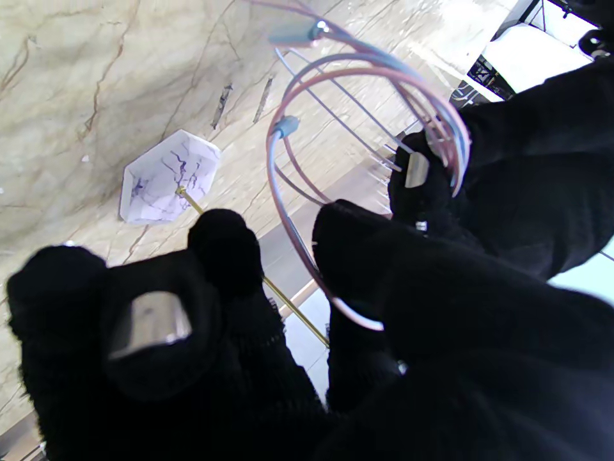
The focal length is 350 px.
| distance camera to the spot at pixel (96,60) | 17.5 centimeters |
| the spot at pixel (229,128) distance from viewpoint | 31.1 centimeters |
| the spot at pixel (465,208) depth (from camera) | 15.3 centimeters |
